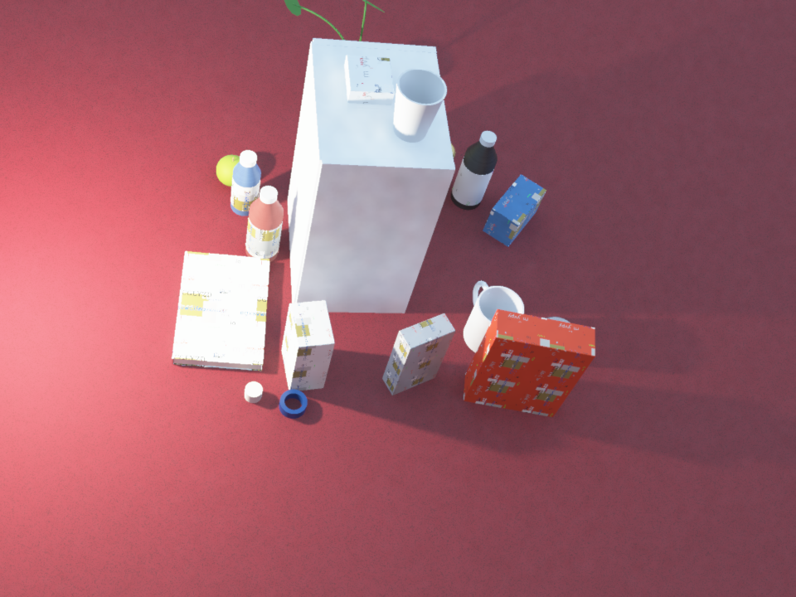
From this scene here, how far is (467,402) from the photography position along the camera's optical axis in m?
1.821

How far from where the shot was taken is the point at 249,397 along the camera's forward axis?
5.667ft

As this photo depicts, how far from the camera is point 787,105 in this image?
7.957 ft

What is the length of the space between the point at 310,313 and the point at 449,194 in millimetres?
532

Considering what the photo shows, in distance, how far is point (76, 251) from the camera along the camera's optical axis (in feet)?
6.047

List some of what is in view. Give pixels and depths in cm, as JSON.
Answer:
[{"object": "box", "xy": [308, 345], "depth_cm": 164.3}, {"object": "cap", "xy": [253, 392], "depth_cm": 172.8}]

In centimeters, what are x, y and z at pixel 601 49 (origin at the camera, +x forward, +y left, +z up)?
(241.3, -48.6, 59.5)

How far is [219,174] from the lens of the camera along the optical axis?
6.413 ft

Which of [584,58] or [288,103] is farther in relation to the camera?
[584,58]

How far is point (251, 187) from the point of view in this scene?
1887mm

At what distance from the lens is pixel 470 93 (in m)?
2.252

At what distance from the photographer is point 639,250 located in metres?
2.091

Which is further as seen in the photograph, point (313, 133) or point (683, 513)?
point (683, 513)

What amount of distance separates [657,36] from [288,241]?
1138 millimetres

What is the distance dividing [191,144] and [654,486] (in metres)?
1.106

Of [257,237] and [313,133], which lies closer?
[313,133]

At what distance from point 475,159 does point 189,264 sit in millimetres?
580

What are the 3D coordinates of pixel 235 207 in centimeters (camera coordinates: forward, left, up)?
(194.2, 31.3, 17.5)
